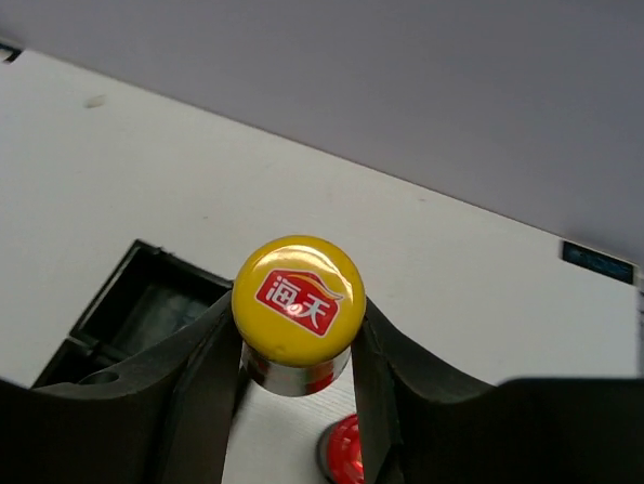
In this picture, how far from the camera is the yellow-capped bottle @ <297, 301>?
3.9 inches

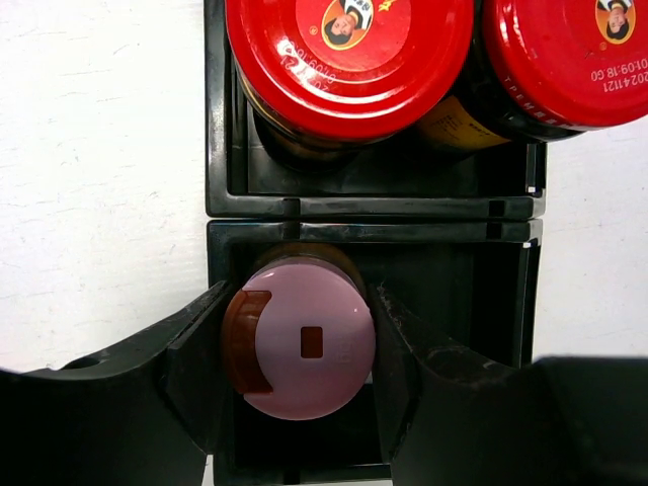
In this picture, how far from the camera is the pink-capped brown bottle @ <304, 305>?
4.5 inches

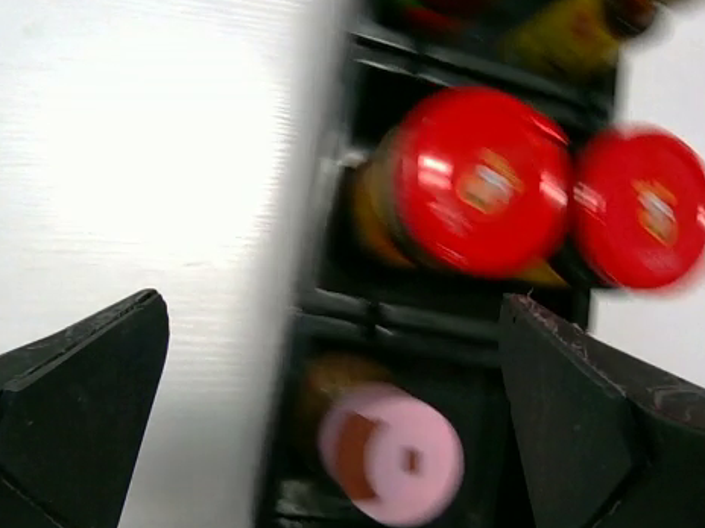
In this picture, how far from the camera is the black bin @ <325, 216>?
10.0 inches

